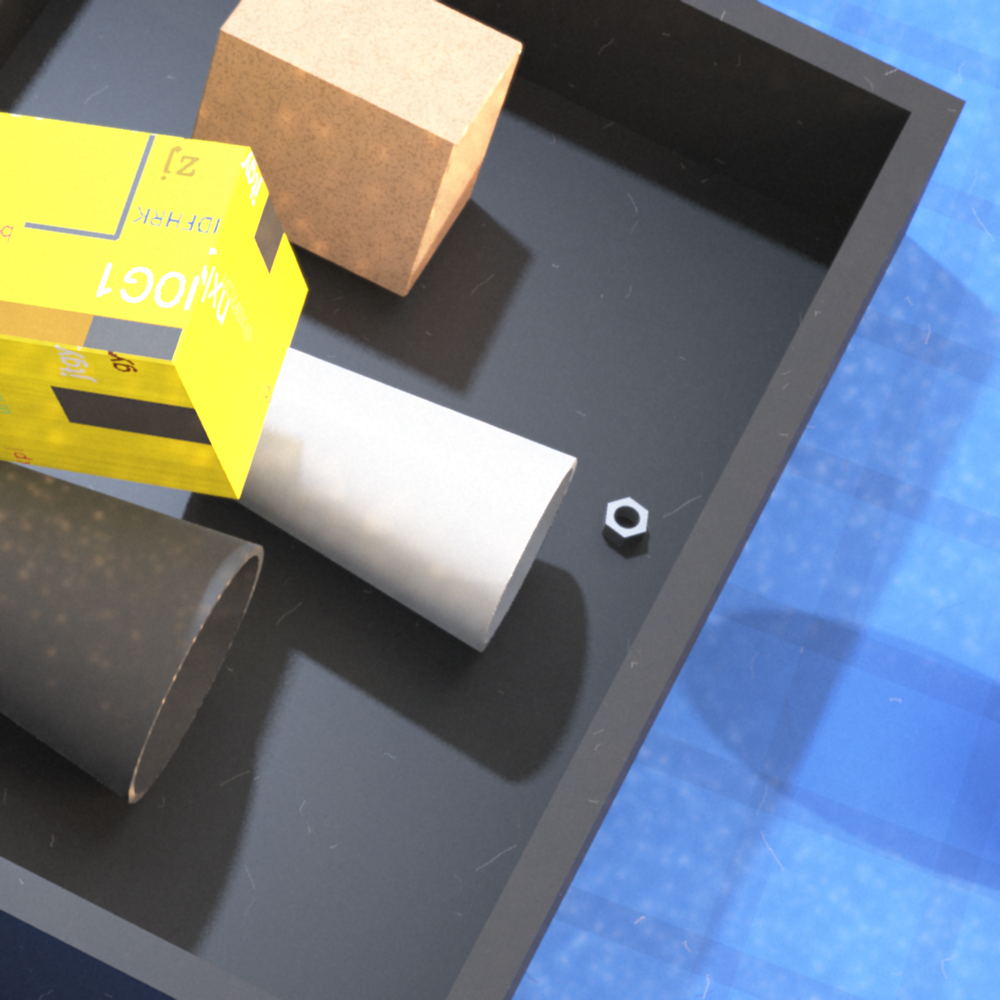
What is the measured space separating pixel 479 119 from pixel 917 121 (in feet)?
0.462

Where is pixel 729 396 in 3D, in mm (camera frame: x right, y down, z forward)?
(74, -33, 1312)

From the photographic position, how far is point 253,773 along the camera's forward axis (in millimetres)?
1212

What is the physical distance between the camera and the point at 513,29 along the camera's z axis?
4.416 feet

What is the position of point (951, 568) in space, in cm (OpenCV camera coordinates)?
(14.4, 2.2, 129.7)

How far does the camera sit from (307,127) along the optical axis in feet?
4.153

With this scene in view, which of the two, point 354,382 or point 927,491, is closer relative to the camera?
point 354,382

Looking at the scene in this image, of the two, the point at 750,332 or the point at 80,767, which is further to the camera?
the point at 750,332

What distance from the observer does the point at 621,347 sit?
131.4 centimetres

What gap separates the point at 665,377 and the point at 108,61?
0.211 meters

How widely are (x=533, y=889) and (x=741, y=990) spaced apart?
108 mm

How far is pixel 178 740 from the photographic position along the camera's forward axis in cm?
121.0

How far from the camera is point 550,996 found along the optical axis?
1.195 meters

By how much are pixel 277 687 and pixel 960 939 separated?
0.721 feet

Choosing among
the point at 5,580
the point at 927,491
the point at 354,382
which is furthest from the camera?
the point at 927,491

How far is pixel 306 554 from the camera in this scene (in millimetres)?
1254

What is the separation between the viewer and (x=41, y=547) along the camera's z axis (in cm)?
115.2
